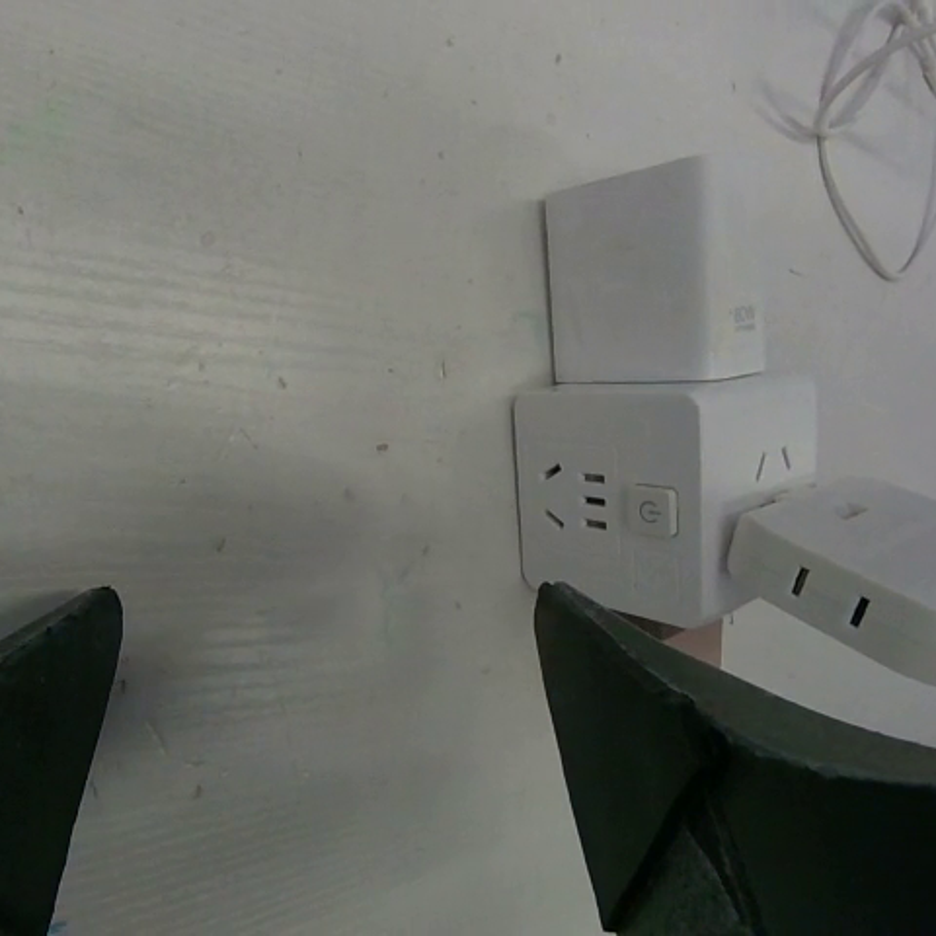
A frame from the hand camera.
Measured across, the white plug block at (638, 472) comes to 0.07 m.
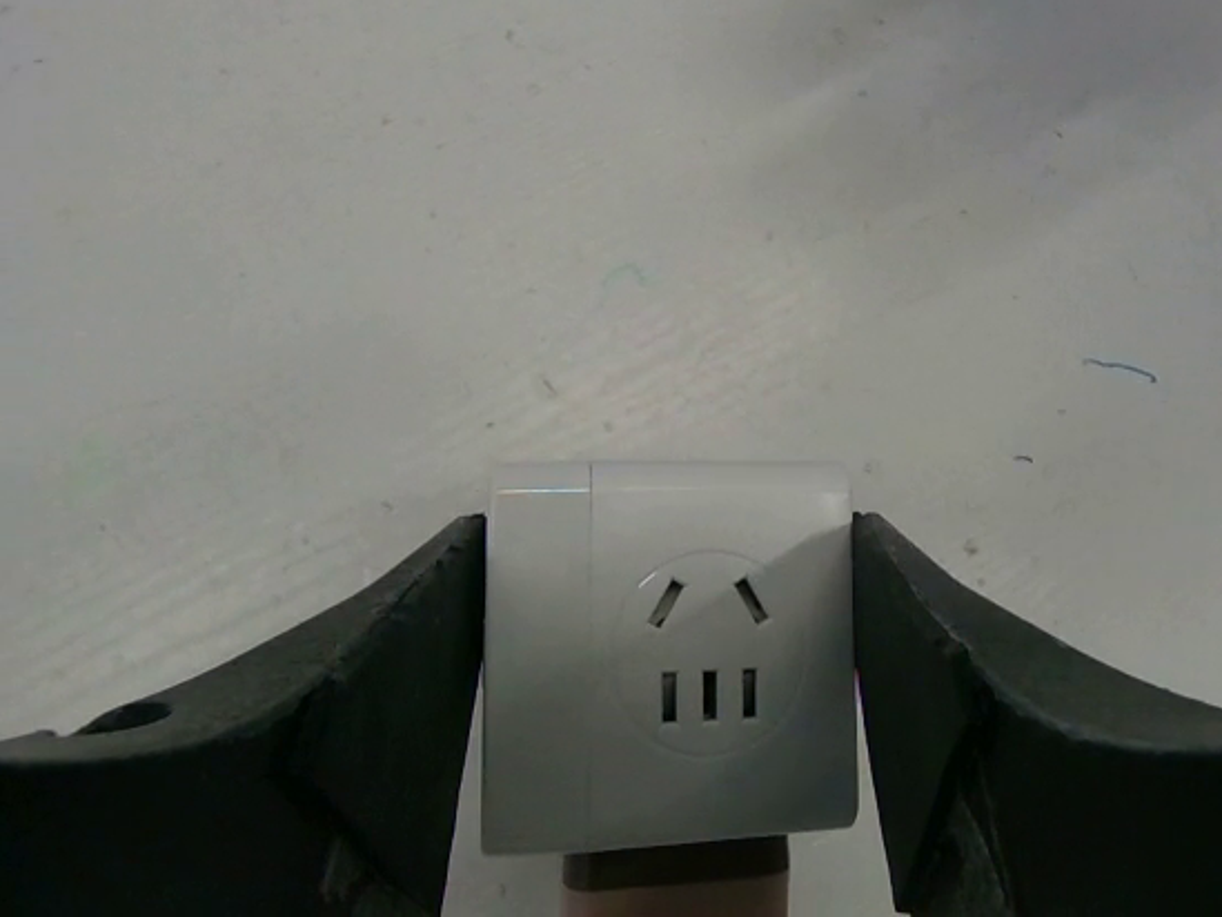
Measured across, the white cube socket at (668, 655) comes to 0.06 m.
